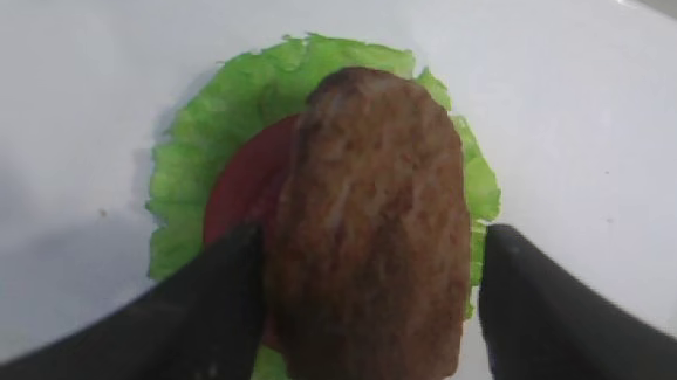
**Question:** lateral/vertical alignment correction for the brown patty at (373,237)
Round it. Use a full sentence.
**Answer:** The alignment correction needed for the brown patty at (373,237) in the tool frame is 0 centimeters left and 1 centimeter up.

